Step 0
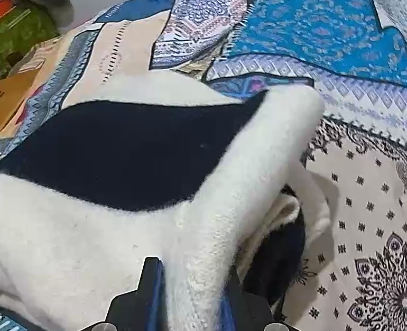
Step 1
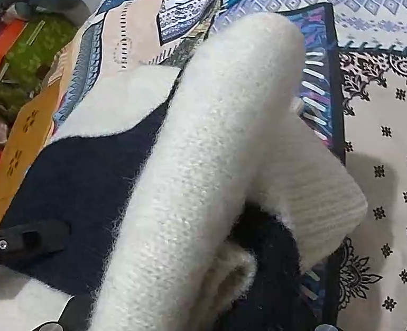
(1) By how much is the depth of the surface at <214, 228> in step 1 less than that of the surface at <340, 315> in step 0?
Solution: 11.8 centimeters
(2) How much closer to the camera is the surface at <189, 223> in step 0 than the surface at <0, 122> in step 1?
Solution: 157.1 centimeters
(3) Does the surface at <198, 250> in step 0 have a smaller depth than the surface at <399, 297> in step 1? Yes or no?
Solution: yes
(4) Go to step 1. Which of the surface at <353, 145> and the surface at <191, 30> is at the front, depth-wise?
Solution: the surface at <353, 145>
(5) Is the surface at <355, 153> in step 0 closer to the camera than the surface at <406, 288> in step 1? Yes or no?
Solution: no
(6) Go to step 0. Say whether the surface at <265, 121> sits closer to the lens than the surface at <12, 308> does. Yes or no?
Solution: yes
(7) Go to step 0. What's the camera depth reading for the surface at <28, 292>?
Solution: about 13.1 centimeters
